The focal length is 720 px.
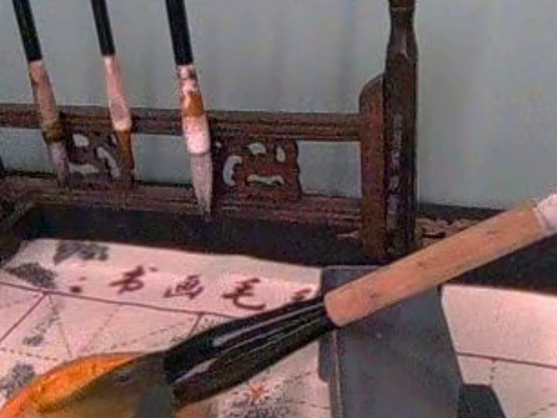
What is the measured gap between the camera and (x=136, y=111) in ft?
1.20

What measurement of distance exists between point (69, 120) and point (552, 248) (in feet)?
0.91

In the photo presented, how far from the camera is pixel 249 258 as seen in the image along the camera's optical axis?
42.7cm

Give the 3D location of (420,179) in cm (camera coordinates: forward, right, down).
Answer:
(47.2, 9.4, -2.0)

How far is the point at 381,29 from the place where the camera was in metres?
0.43

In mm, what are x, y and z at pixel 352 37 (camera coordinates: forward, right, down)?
(437, 46, -106)

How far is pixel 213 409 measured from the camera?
1.075 ft

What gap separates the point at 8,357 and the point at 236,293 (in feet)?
0.41

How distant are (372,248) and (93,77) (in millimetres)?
272

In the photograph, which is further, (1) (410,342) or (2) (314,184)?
(2) (314,184)

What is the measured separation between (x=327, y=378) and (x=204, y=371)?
0.05 metres

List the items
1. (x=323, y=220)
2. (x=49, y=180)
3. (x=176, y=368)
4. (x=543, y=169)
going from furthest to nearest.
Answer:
(x=543, y=169) → (x=49, y=180) → (x=323, y=220) → (x=176, y=368)

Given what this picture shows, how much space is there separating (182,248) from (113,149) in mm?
87

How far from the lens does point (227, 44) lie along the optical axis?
0.47 m

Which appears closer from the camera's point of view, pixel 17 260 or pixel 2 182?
pixel 2 182

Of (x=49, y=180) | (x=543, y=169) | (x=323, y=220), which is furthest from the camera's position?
(x=543, y=169)

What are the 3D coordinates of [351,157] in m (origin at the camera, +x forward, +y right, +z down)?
(0.482, 0.049, -0.035)

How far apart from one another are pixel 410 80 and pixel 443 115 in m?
0.14

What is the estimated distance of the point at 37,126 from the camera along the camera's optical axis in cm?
38.7

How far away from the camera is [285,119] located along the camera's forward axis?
0.35 meters

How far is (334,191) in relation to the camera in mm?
494

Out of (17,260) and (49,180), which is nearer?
(49,180)

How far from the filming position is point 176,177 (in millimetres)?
531
